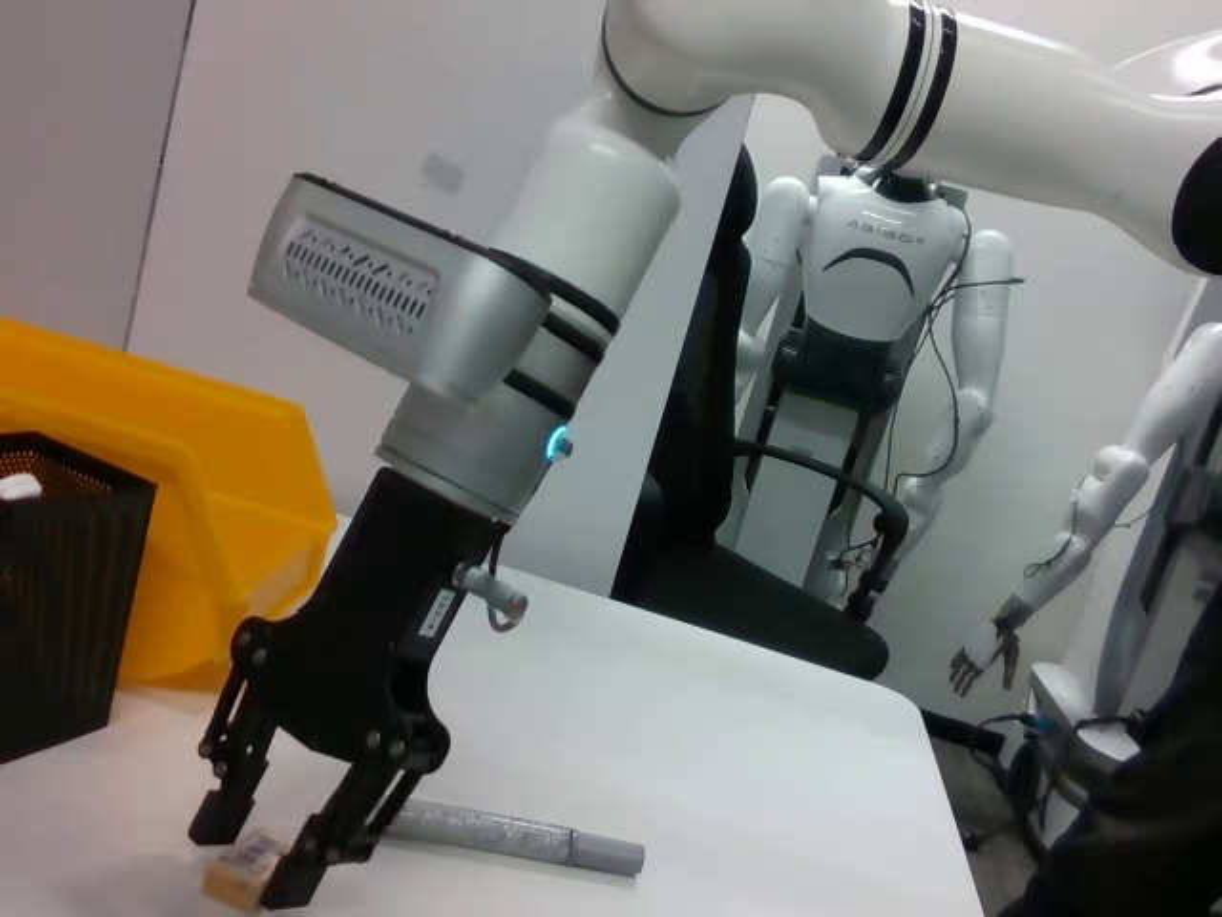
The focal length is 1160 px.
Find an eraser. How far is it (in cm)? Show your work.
Pixel: (245, 870)
Opposite edges: (217, 856), (269, 879)
Apparent size = sqrt((269 - 217)^2 + (879 - 856)^2) = 57 px
Real size: about 2.0 cm
Depth = focal length * real size / apparent size = 1160 * 2.0 / 57 = 40.7 cm
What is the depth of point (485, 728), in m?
0.589
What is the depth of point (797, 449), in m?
2.666
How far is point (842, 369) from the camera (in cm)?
249.4
